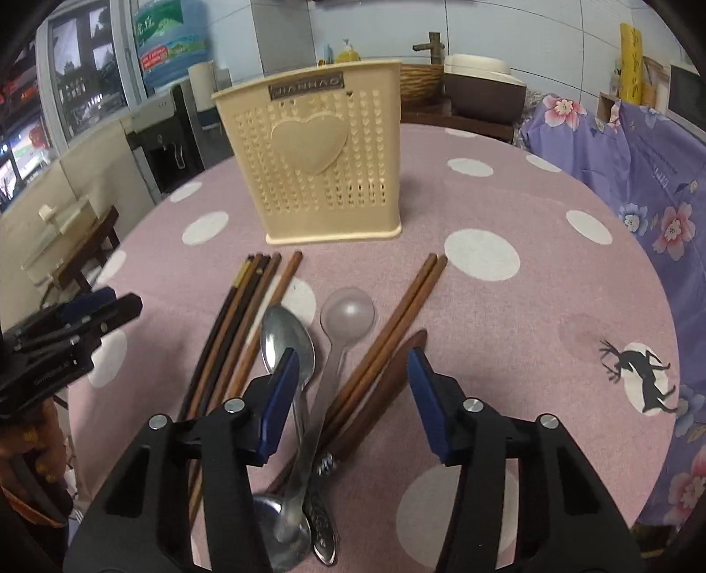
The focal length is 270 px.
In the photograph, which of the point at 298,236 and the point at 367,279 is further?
the point at 298,236

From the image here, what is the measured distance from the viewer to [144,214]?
33.48 inches

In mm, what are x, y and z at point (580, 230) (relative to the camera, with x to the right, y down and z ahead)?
(265, -63, 229)

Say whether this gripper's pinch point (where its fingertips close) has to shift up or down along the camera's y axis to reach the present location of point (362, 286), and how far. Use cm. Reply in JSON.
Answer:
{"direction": "up", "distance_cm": 3.5}

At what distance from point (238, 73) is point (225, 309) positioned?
986 millimetres

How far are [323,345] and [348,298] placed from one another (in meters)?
0.04

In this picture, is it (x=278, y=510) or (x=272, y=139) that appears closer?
(x=278, y=510)

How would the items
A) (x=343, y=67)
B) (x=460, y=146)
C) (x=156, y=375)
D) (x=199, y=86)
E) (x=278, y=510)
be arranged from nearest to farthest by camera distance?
(x=278, y=510) → (x=343, y=67) → (x=156, y=375) → (x=460, y=146) → (x=199, y=86)

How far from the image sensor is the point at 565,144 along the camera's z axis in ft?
1.51

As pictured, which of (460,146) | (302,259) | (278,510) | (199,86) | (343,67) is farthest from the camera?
(199,86)

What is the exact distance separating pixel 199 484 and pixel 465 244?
0.908 ft

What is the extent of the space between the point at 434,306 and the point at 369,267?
6.4 centimetres

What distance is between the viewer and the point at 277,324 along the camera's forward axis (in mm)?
161

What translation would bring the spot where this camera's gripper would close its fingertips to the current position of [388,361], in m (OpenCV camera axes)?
(0.020, 0.011, 0.032)

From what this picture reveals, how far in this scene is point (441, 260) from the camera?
209 millimetres

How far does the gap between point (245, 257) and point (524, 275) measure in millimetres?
257

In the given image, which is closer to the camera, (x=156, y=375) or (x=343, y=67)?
(x=343, y=67)

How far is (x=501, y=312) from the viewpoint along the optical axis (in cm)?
17.5

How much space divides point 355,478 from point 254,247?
0.23 meters

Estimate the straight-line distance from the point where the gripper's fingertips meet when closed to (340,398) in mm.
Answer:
34

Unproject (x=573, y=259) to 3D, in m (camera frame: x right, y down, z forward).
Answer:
(0.216, -0.024, 0.201)

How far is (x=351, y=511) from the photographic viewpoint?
4.03 inches

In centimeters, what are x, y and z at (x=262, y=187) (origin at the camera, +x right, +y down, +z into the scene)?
(-7.7, -8.2, 21.0)

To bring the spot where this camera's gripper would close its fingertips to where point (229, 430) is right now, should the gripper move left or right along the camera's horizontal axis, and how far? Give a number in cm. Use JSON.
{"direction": "left", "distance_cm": 3.6}

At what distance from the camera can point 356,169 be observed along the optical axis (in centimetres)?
19.7

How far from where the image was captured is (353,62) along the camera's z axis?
133mm

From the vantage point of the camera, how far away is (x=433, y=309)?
18.5 centimetres
